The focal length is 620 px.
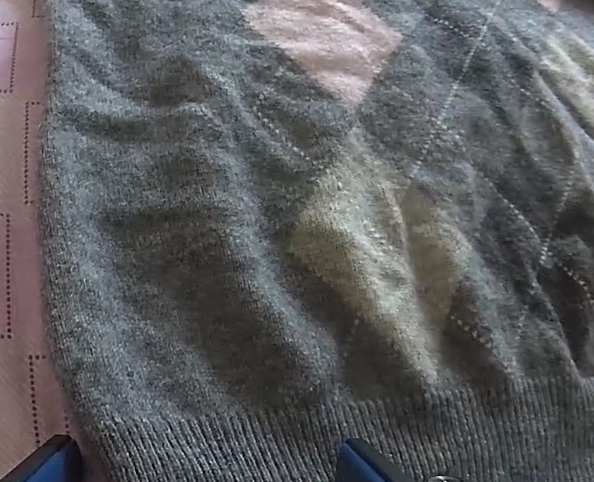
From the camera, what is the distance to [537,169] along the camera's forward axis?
0.231 m

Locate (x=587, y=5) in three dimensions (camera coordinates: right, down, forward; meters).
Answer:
(0.183, -0.148, 0.333)

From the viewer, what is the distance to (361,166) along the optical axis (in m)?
0.204

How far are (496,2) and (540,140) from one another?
98 millimetres

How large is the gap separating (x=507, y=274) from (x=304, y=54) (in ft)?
0.351

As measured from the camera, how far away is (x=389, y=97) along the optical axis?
225 mm

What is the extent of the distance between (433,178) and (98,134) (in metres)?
0.112

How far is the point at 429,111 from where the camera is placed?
22.8cm

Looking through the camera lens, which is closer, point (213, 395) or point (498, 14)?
point (213, 395)

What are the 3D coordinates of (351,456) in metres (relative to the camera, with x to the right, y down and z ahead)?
(0.013, 0.048, 0.131)

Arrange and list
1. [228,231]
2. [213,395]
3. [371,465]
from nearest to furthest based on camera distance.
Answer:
[371,465], [213,395], [228,231]

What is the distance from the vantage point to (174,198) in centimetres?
17.5

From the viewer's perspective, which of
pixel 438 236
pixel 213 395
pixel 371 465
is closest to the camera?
pixel 371 465

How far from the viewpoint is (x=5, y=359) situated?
0.143 m

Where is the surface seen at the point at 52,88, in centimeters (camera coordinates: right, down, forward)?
(-7.4, -4.9, 17.8)

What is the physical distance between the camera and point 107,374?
0.139 metres

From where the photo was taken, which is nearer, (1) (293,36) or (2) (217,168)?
(2) (217,168)

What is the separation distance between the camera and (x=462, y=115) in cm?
23.3

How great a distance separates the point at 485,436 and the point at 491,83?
15.1 cm

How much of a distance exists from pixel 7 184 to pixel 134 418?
83 millimetres

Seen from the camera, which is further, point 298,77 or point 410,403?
point 298,77

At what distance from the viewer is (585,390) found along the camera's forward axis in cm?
18.6

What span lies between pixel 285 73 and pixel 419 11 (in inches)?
3.59
